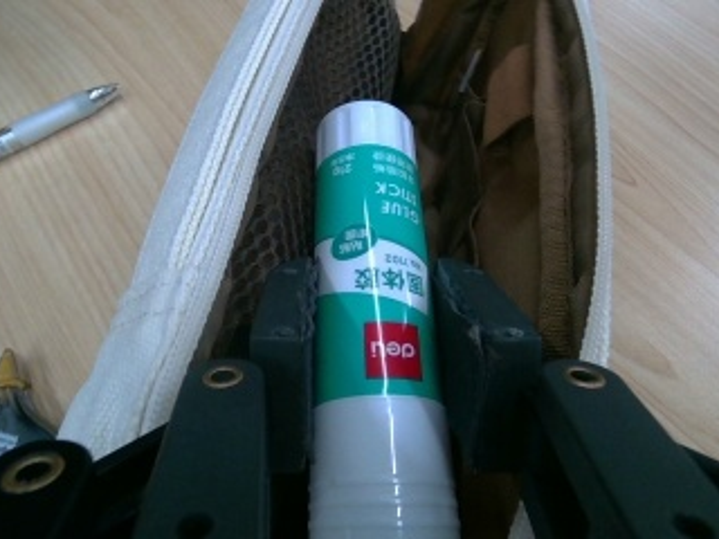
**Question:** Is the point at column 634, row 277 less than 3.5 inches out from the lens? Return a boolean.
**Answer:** false

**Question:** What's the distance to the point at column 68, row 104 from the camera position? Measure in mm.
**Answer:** Approximately 225 millimetres.

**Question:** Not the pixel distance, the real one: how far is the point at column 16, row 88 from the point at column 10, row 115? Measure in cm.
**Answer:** It's about 2.0 centimetres.

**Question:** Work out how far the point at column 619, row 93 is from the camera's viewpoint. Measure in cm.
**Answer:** That's 26.3 centimetres.

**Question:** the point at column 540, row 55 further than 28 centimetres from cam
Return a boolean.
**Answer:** false

